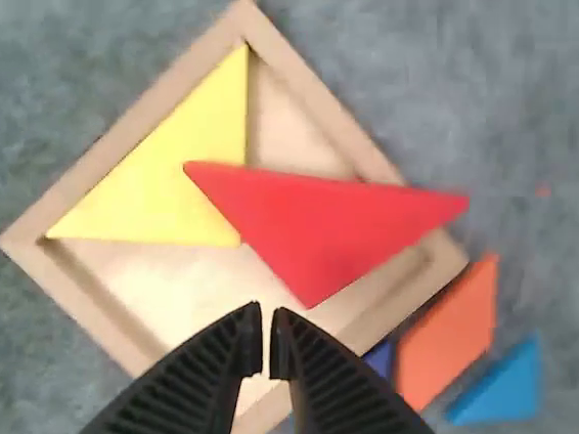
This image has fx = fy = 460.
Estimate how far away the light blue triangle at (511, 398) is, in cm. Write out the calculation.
True span ≈ 2.4 cm
Edge pixels: (486, 371), (529, 417)
Apparent span = √((529 − 486)² + (417 − 371)²) = 63 px
Distance = focal length × true span / apparent span = 460 × 2.4 / 63 = 17.5 cm
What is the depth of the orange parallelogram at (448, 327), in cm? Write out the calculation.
True span ≈ 2.8 cm
Edge pixels: (428, 304), (478, 360)
Apparent span = √((478 − 428)² + (360 − 304)²) = 75 px
Distance = focal length × true span / apparent span = 460 × 2.8 / 75 = 17.2 cm
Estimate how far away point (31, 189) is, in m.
0.166
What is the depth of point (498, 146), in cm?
17.3
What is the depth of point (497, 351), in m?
0.186
